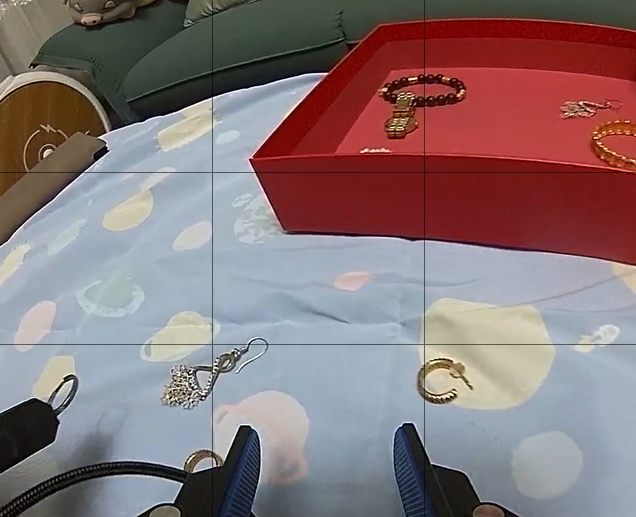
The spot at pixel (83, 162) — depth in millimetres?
478 millimeters
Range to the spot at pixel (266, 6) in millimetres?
1007 millimeters
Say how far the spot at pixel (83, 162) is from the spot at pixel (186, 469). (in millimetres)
463 millimeters
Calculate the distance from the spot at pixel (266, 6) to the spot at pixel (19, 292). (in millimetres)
1004 millimeters
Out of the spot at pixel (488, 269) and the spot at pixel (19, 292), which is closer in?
the spot at pixel (488, 269)
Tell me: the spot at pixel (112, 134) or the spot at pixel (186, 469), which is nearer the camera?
the spot at pixel (186, 469)
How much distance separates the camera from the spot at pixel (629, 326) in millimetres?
132 millimeters
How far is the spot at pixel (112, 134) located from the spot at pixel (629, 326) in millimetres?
632 millimeters
